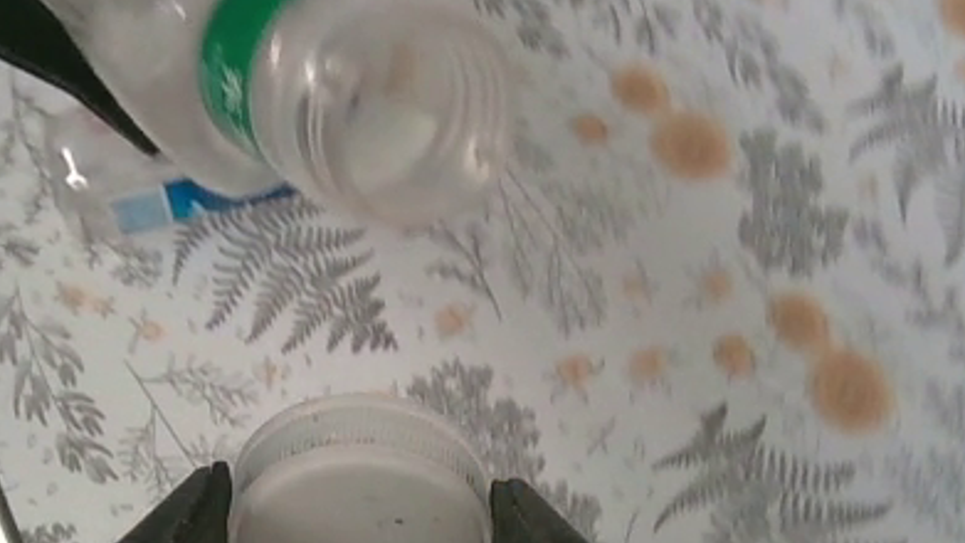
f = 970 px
Relative to my fingertips, how far to the side is the white bottle cap (millimeters)?

1 left

